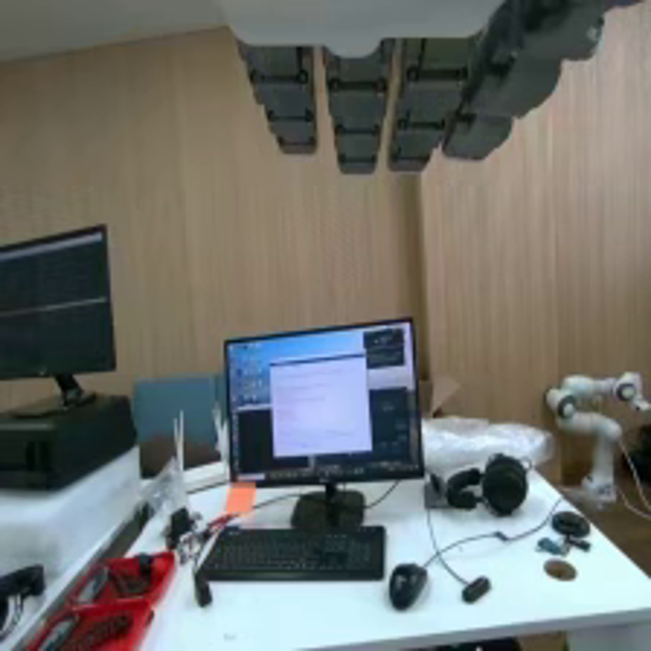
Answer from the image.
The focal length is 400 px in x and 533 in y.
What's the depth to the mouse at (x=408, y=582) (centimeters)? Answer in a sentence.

The mouse at (x=408, y=582) lies at roughly 79.4 centimeters from the camera.

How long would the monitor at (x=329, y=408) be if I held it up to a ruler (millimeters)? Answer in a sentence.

In the real world, the longest dimension of the monitor at (x=329, y=408) is about 518 millimeters.

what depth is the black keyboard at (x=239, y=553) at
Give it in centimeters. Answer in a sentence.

Seen from the camera, the black keyboard at (x=239, y=553) lies at a depth of 97.8 centimeters.

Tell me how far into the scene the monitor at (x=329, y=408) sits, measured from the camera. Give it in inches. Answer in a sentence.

In this image, the depth of the monitor at (x=329, y=408) is roughly 43.1 inches.

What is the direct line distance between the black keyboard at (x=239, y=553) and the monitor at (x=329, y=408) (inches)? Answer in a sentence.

The distance from the black keyboard at (x=239, y=553) to the monitor at (x=329, y=408) is 14.0 inches.

